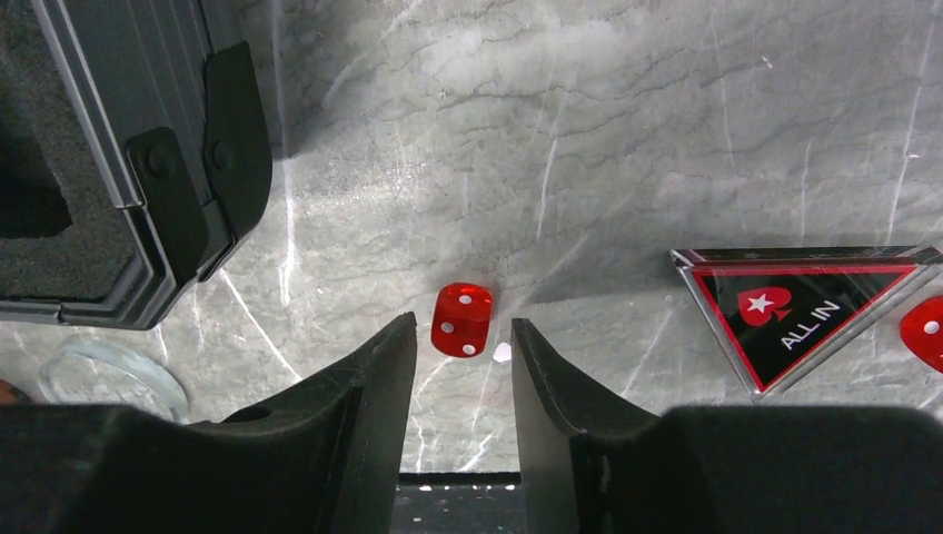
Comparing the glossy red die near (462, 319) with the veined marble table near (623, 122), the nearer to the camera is the veined marble table.
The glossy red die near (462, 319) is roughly 1.8 centimetres across.
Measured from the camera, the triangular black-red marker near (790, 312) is 14.3 centimetres away.
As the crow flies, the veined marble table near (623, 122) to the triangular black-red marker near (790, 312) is 7.8 centimetres.
